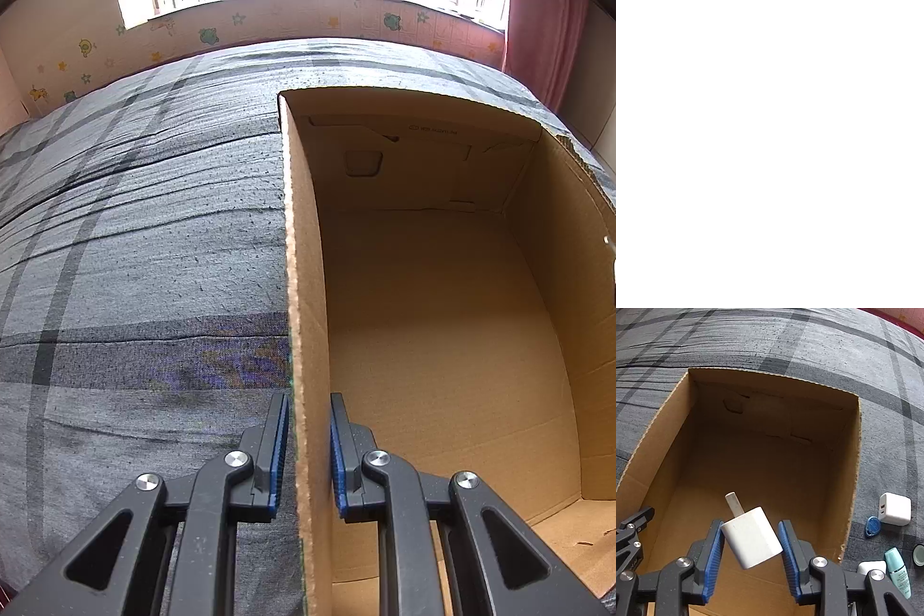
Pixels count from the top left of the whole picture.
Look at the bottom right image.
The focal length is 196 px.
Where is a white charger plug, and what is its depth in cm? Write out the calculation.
Location: (752, 537)
Edge pixels: (725, 539), (766, 517)
Span in the image = √((766 − 725)² + (539 − 517)²) = 47 px
Physical span ≈ 2.6 cm
Depth = focal length × physical span / span in the image = 196 × 2.6 / 47 = 10.8 cm
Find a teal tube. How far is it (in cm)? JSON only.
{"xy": [898, 572], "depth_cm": 19.1}
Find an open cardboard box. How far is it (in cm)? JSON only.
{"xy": [854, 477], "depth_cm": 15.4}
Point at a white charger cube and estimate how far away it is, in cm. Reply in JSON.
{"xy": [894, 508], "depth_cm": 22.4}
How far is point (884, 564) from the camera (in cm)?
20.8
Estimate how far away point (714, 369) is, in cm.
21.4
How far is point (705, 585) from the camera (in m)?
0.068
